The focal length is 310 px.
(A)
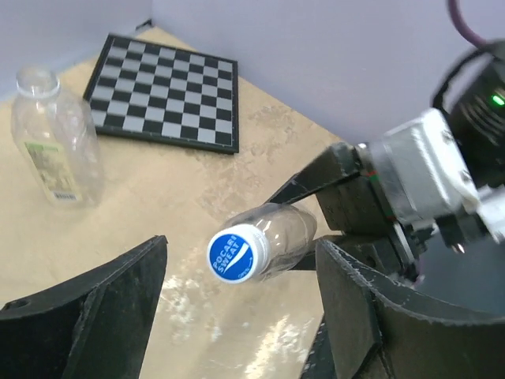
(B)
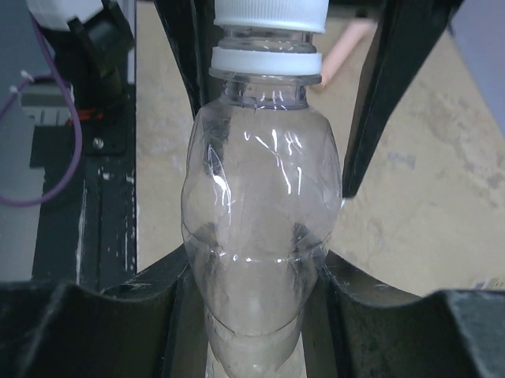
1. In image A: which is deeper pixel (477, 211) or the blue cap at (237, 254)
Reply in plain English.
I'd go with the blue cap at (237, 254).
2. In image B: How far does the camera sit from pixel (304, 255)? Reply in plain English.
Maybe 86 millimeters.
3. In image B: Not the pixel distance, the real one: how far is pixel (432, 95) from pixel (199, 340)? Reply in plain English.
I'd say 697 millimeters.
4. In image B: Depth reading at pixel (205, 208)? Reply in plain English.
It's 84 millimeters away.
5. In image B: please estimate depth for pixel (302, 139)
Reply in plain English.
Roughly 88 millimeters from the viewpoint.
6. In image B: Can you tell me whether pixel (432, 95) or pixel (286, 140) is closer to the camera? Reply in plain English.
The nearer one is pixel (286, 140).
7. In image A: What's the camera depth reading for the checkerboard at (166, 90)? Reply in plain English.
Roughly 675 millimeters.
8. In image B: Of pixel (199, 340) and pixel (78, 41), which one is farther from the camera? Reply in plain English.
Looks like pixel (78, 41).
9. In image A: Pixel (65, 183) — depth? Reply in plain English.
Roughly 432 millimeters.
